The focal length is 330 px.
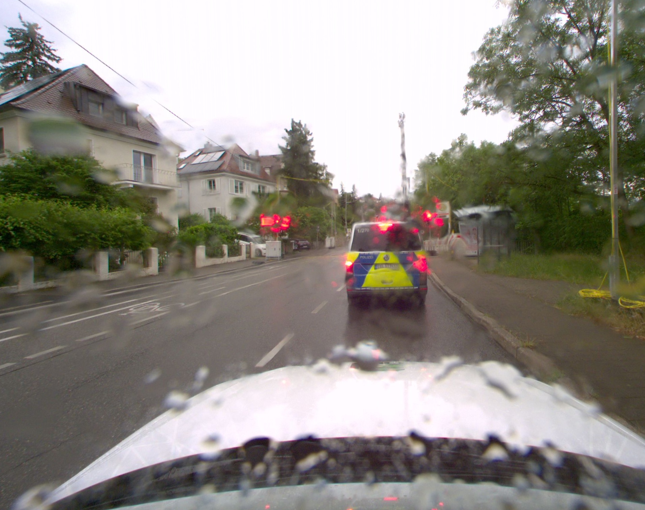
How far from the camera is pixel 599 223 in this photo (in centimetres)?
1383

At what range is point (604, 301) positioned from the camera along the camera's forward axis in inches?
173

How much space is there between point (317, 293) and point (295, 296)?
707 mm

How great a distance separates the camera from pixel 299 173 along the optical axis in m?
44.6

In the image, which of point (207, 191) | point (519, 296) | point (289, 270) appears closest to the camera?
point (519, 296)

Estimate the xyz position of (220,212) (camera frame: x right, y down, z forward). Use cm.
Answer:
(-1042, -451, 3635)

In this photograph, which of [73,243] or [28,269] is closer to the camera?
[28,269]

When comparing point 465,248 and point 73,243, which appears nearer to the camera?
point 73,243

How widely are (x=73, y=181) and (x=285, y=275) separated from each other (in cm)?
994

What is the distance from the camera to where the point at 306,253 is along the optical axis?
3369 centimetres

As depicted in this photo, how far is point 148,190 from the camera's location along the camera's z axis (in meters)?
24.4

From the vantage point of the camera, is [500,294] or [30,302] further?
[30,302]

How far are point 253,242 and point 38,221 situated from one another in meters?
17.4

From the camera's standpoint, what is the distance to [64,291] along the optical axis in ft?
36.4

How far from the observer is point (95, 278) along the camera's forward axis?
1298 cm

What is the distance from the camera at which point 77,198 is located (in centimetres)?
1592

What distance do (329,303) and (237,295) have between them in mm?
2978

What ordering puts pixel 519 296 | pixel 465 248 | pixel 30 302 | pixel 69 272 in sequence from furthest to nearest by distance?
pixel 465 248 → pixel 69 272 → pixel 30 302 → pixel 519 296

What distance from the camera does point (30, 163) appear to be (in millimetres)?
15461

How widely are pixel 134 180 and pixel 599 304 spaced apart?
2475 centimetres

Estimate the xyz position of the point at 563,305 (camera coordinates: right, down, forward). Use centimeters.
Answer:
(440, 93, 541)

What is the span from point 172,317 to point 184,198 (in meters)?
34.6

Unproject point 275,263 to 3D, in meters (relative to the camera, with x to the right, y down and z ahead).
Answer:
(-2.76, 0.51, 21.30)
